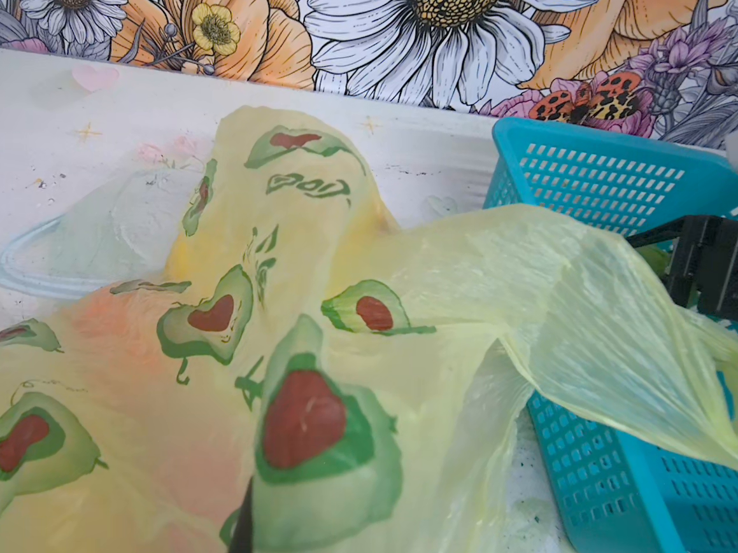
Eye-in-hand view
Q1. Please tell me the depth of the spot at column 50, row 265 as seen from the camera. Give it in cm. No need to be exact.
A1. Roughly 30 cm from the viewpoint.

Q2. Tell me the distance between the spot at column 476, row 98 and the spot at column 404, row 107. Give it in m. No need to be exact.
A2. roughly 0.12 m

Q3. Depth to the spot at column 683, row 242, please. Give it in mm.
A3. Roughly 379 mm from the viewpoint.

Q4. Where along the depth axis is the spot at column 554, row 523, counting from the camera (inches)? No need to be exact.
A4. Around 14 in.

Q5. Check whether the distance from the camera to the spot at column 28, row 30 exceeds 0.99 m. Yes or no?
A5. No.

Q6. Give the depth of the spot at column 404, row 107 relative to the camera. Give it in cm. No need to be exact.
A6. 59 cm or so.

